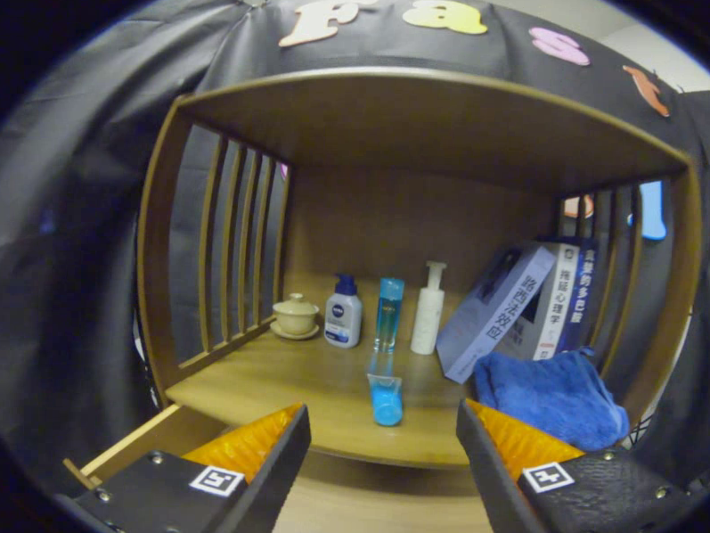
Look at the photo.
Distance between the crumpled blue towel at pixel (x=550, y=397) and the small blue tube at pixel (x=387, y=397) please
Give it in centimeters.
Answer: 18.5
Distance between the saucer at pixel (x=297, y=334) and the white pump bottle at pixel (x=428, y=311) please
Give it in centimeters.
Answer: 24.3
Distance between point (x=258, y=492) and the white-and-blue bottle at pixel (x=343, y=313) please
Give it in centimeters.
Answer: 43.6
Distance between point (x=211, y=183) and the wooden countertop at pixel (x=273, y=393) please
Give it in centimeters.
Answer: 33.0
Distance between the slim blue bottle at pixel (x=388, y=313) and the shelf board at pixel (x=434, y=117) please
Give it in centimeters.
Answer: 35.8
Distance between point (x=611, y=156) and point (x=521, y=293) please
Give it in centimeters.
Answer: 24.9
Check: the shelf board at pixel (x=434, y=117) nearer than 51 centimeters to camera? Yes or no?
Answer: Yes
